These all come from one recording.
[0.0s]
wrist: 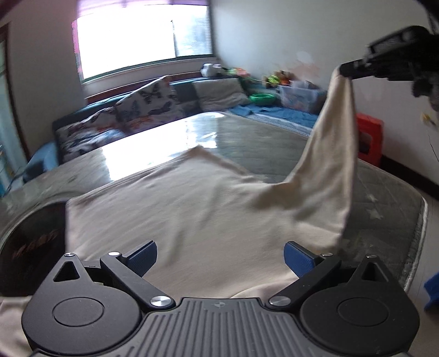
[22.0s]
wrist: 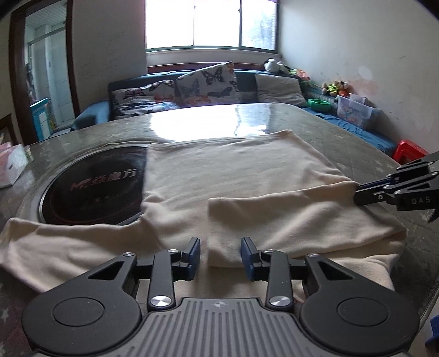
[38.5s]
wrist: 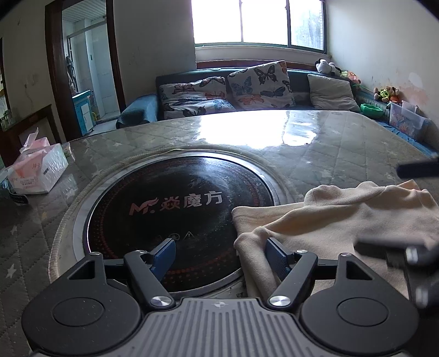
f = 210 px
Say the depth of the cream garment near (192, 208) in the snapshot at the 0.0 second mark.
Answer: 25.6 centimeters
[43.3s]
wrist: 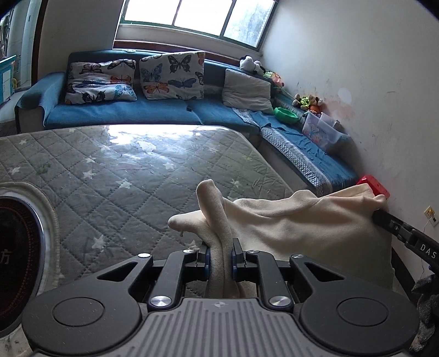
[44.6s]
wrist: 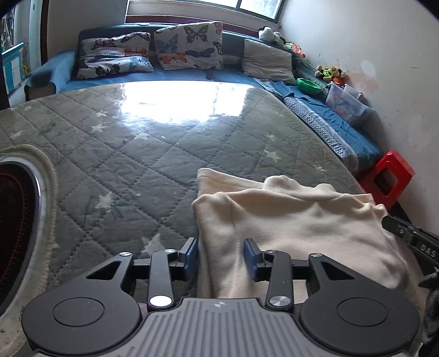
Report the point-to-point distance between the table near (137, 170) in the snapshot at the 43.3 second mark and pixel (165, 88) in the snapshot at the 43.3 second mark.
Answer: 153.3 centimeters
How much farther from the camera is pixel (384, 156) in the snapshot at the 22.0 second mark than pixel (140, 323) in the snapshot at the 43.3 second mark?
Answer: 32.4 centimeters
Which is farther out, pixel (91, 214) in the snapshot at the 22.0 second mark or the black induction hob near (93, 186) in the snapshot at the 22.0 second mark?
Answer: the black induction hob near (93, 186) in the snapshot at the 22.0 second mark
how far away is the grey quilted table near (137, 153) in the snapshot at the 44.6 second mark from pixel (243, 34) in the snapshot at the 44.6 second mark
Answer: 223.6 centimeters
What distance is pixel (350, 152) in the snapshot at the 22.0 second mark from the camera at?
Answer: 36.9 centimeters
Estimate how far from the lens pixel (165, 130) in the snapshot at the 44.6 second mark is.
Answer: 28.3 centimeters
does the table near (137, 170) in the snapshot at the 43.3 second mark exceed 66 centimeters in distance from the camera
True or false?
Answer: false
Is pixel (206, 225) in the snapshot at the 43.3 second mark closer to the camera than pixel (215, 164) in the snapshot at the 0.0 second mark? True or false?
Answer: true
